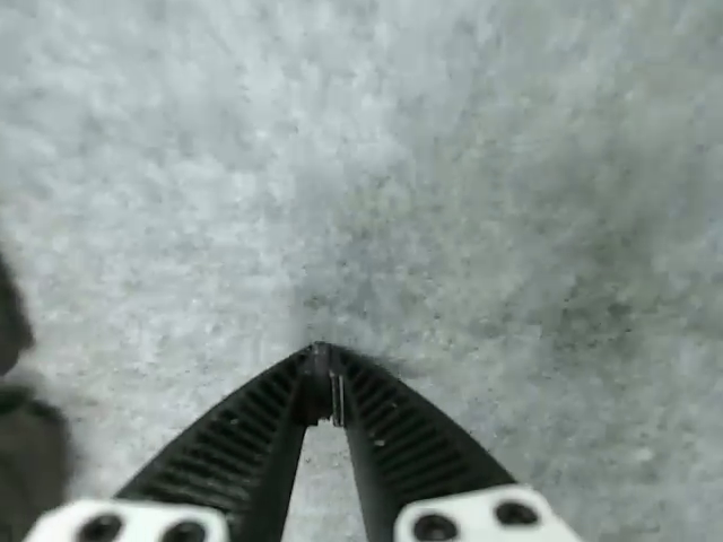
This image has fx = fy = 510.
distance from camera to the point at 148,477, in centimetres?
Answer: The range from the camera to the point at 148,477 is 8.4 cm.
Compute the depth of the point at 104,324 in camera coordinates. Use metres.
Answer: Looking through the camera, the point at 104,324 is about 0.113 m away.
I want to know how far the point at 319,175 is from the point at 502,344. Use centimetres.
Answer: A straight line from the point at 319,175 to the point at 502,344 would be 5.5 cm long.
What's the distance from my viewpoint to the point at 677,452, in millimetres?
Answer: Relative to the camera, the point at 677,452 sits at a depth of 126 mm.
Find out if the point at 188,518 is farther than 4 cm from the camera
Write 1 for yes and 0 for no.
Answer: 1
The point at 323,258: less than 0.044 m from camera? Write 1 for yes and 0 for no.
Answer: 0
